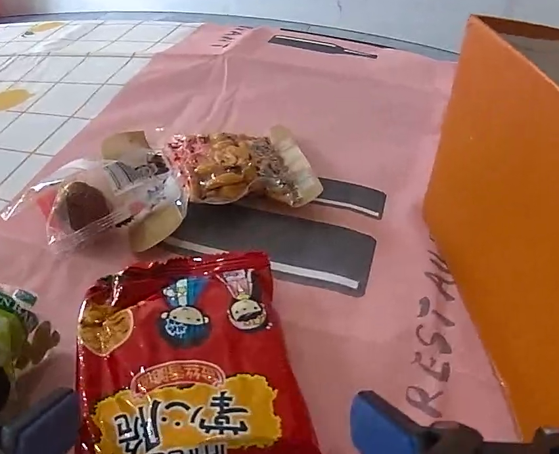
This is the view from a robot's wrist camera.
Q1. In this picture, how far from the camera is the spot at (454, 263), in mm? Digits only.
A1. 232

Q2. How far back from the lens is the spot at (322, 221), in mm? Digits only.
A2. 260

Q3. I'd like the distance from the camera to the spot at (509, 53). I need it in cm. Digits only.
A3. 16.7

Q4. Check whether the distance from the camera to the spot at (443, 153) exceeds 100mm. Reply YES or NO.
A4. YES

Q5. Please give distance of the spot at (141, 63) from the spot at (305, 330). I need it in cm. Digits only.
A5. 29.2

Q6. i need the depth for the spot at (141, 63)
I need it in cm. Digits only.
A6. 39.6

